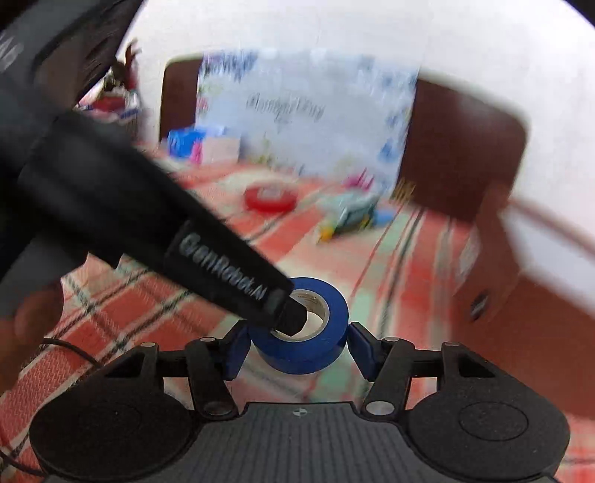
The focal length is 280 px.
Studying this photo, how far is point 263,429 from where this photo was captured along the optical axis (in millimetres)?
50

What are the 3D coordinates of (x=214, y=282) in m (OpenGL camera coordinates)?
(-0.020, -0.005, -0.061)

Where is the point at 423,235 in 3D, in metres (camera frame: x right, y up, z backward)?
(0.165, 0.036, -0.350)

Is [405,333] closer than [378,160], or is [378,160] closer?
[405,333]

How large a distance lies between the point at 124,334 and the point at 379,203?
386mm

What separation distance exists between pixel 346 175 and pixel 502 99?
1.090ft

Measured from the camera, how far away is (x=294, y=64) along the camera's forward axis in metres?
0.421

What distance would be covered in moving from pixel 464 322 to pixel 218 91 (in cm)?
61.6

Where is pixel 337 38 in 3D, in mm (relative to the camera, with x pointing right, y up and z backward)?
(65, 410, -381)

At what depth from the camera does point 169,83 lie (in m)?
0.558

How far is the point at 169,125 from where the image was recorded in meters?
0.618

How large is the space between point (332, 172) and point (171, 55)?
0.571m

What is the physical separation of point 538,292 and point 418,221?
0.933 ft

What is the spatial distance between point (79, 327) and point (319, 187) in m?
0.386

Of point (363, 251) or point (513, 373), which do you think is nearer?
point (513, 373)

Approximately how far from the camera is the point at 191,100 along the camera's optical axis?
54.7 centimetres

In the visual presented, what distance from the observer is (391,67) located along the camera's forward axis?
0.359m

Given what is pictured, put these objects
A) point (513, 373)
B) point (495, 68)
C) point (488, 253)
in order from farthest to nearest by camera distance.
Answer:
point (495, 68) > point (488, 253) > point (513, 373)

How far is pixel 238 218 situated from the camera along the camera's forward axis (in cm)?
32.2

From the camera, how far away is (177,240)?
0.052 meters

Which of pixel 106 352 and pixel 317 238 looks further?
pixel 317 238

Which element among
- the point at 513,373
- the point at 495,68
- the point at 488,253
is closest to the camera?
the point at 513,373

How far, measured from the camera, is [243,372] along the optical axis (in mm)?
159
